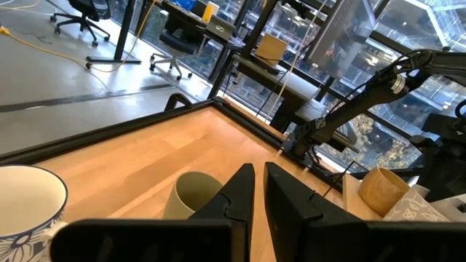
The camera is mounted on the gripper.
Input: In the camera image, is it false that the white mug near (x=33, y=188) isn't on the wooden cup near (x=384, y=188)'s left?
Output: yes
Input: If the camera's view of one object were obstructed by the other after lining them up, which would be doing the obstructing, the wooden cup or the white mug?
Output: the white mug
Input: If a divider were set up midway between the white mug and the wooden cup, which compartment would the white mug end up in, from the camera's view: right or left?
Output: left
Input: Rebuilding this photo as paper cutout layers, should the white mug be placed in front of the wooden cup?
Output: yes
